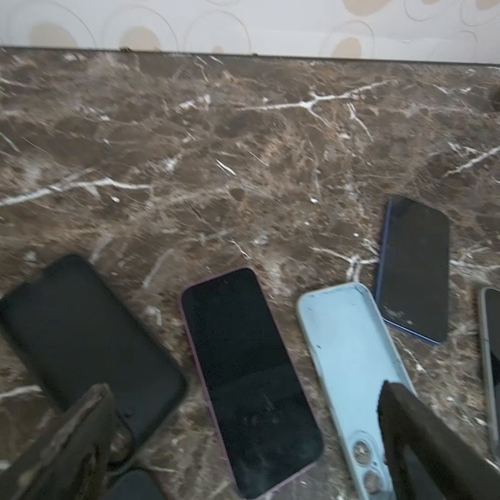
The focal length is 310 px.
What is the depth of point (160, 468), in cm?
20.7
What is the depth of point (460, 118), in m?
0.462
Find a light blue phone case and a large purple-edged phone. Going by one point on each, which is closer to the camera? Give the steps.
Light blue phone case: pixel (356, 360), depth ≈ 26.3 cm
Large purple-edged phone: pixel (269, 432), depth ≈ 22.2 cm
Depths: 22.2 < 26.3
Closer to the camera: large purple-edged phone
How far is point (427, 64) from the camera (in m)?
0.527
